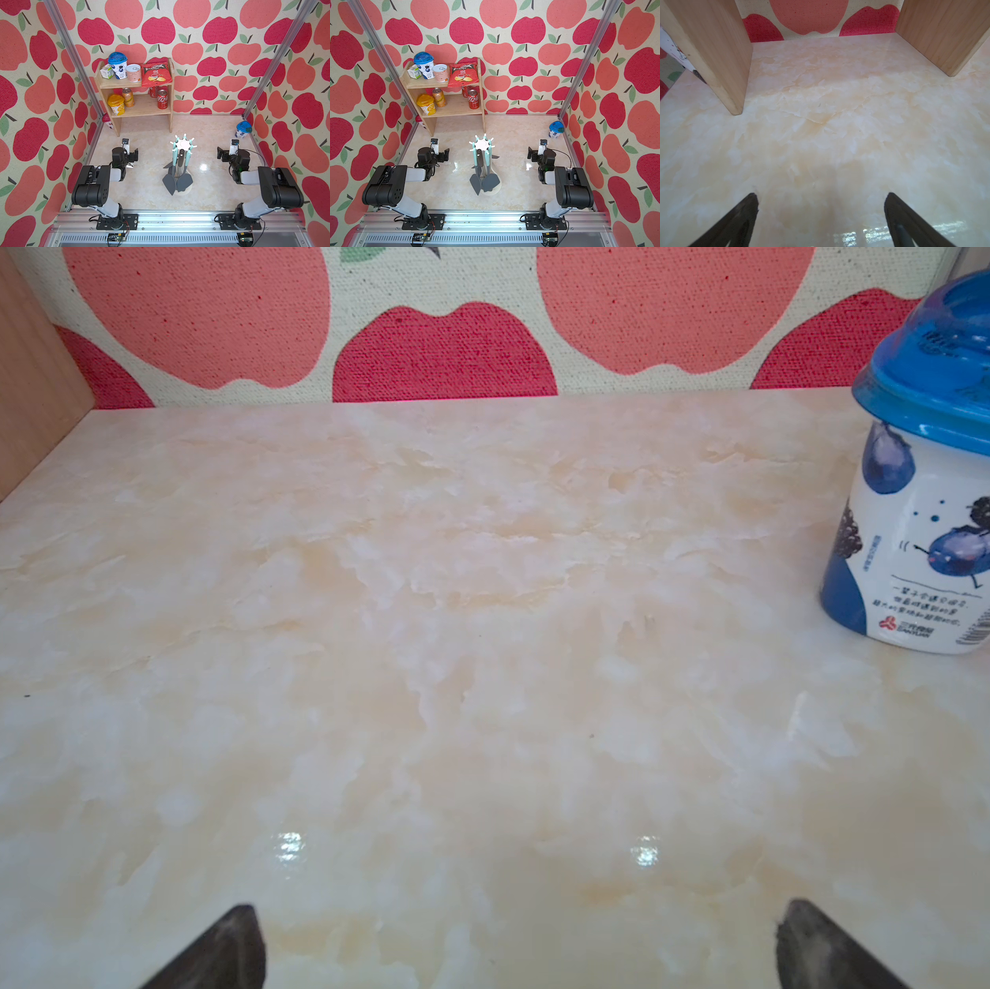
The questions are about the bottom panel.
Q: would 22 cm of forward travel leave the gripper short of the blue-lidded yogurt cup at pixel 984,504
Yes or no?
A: no
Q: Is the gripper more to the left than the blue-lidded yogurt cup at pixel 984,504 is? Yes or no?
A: yes
